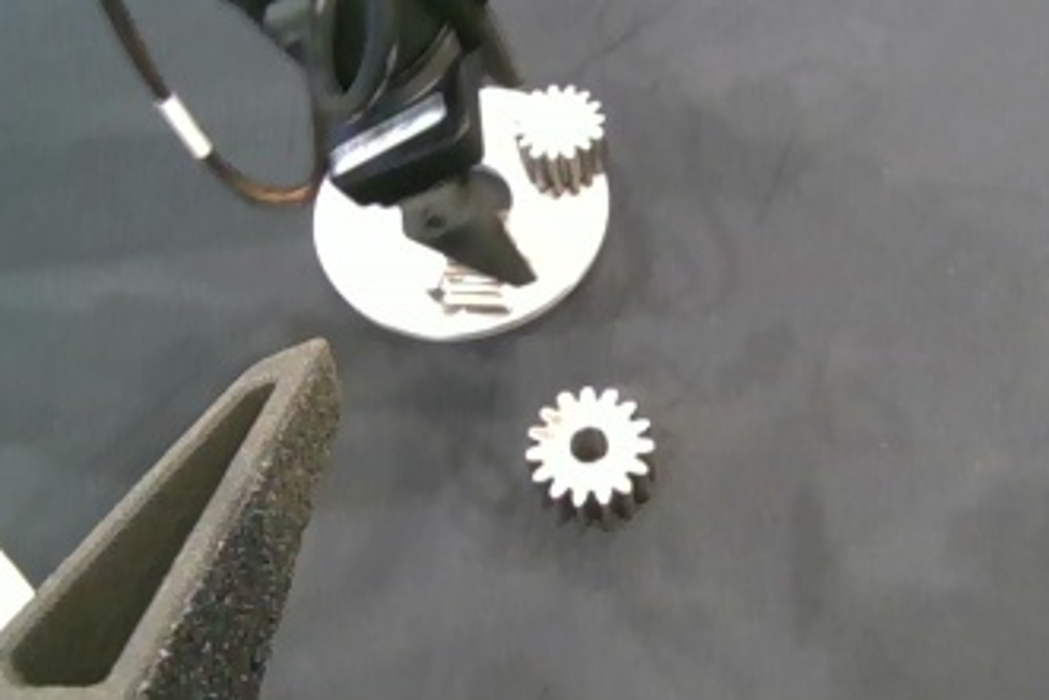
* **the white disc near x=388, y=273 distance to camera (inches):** 18.4
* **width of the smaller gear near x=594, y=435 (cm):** 4.9
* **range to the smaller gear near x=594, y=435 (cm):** 42.9
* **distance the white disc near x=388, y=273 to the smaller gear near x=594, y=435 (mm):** 126
